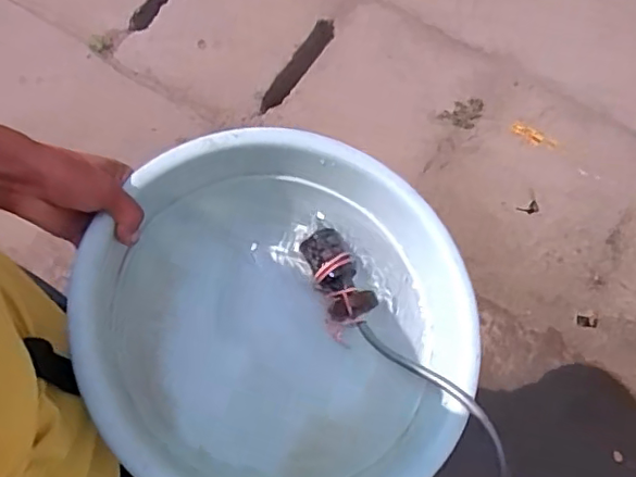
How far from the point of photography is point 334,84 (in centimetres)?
169.4

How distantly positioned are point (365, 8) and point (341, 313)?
1.344 m

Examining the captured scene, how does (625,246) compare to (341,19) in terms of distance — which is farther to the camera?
(341,19)

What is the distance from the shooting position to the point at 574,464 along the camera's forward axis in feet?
4.430

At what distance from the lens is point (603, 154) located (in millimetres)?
1614

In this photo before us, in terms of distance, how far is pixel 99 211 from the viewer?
0.529m

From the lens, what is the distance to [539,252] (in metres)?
1.512

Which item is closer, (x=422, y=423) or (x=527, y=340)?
(x=422, y=423)

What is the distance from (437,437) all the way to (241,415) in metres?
0.209

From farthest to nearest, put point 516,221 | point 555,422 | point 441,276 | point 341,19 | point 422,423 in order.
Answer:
1. point 341,19
2. point 516,221
3. point 555,422
4. point 441,276
5. point 422,423

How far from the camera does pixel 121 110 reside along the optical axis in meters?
1.635

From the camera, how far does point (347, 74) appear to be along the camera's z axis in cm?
169.8

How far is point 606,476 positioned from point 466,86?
101.6 centimetres

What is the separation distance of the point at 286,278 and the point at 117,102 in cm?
115.1

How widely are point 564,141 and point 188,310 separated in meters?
1.296

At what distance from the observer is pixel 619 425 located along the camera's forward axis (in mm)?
1371

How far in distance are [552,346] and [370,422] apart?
936 mm

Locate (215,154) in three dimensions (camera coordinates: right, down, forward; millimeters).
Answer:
(-99, -81, 601)

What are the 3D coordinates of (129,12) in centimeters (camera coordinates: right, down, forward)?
(-54.1, -65.0, 177.8)

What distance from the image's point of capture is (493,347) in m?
1.437

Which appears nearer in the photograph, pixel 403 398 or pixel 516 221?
pixel 403 398

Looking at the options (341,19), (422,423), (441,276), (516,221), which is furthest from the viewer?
(341,19)

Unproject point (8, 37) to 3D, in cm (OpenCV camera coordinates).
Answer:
(-85.6, -55.6, 171.2)
